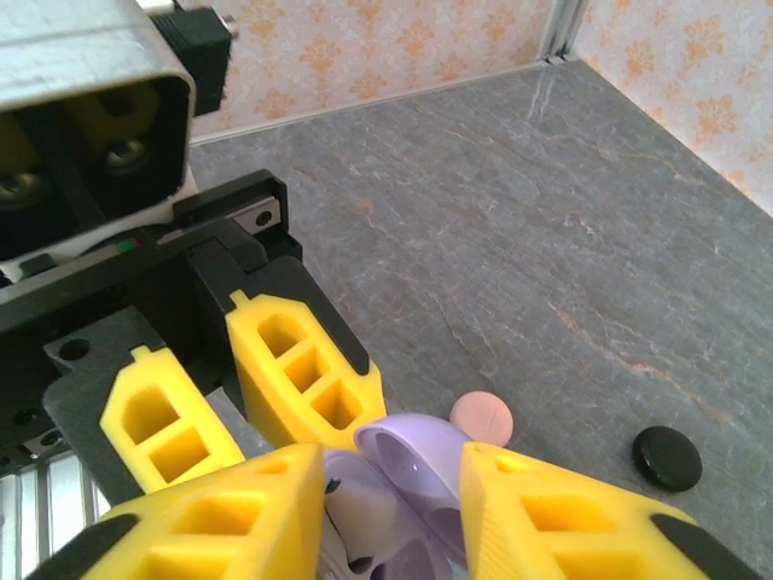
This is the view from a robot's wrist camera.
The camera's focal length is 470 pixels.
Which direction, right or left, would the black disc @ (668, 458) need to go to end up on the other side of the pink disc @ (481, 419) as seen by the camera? Left
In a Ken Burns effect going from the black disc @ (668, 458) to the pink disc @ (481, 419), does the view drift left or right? Left
